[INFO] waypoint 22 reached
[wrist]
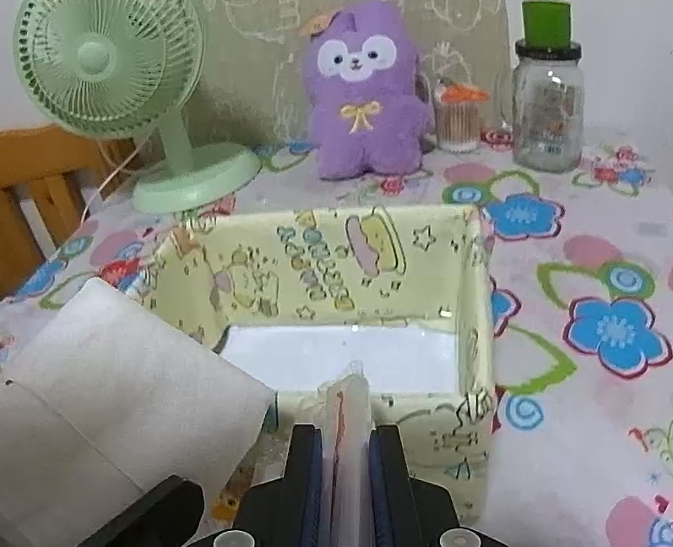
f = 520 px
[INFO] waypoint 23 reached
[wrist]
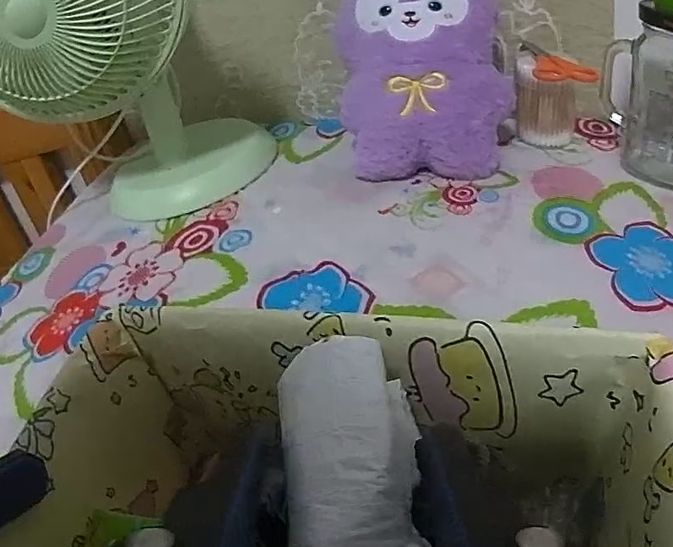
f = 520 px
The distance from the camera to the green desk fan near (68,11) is 29 cm.
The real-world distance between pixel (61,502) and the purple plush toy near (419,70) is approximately 36 cm.
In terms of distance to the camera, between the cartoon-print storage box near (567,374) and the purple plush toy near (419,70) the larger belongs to the purple plush toy.
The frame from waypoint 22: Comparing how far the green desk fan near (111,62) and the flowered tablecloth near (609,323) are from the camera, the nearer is the flowered tablecloth.
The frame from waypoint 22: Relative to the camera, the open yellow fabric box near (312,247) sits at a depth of 33 cm.
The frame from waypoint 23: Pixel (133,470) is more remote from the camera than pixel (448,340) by 3 cm.
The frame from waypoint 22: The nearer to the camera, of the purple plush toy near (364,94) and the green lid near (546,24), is the green lid.
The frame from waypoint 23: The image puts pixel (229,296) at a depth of 34 cm.
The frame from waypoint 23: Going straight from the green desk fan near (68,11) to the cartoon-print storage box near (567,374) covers 35 cm.
